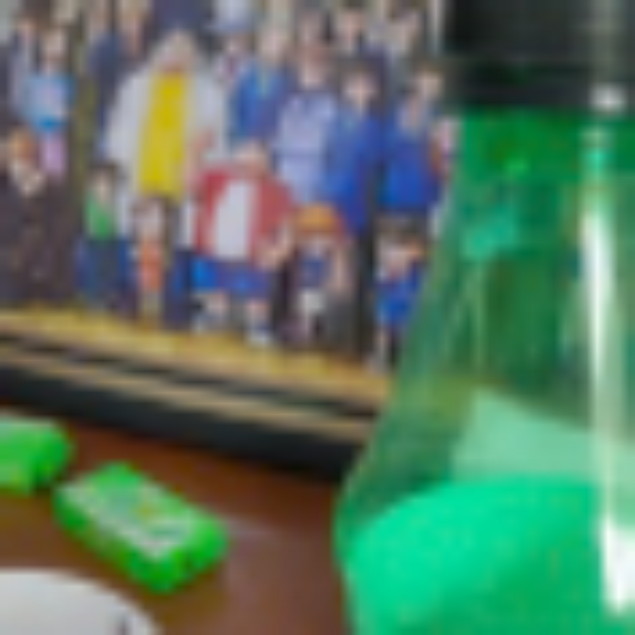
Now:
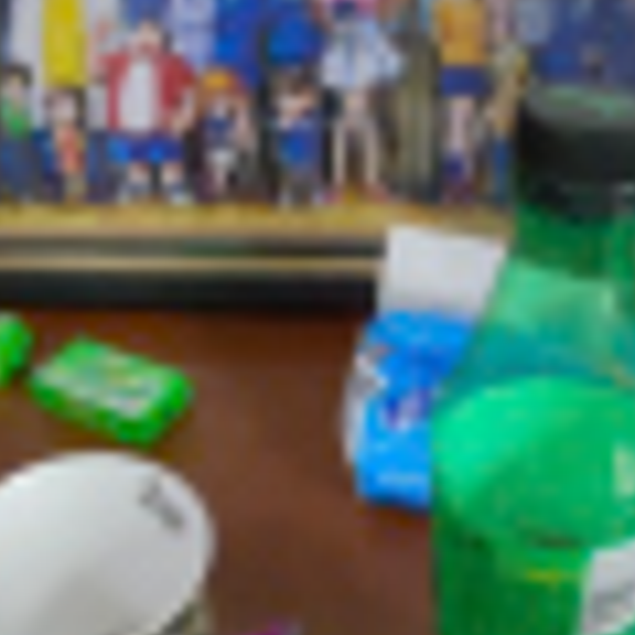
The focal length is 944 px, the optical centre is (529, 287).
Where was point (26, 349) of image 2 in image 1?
[62, 463]
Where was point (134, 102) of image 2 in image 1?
[227, 224]
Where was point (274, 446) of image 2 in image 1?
[306, 623]
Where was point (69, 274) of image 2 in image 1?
[128, 397]
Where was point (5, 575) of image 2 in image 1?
out of view
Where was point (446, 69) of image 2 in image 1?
hidden
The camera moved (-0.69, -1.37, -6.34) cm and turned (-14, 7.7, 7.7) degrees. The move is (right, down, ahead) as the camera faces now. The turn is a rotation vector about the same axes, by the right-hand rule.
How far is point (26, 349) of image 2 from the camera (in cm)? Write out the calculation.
Match in image 1: (62, 463)
Lens distortion: too large to triangulate
Depth by eye: about 49.9 cm
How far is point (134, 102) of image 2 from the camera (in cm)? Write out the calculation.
Match in image 1: (227, 224)
Lens distortion: too large to triangulate
Depth by eye: about 51.3 cm
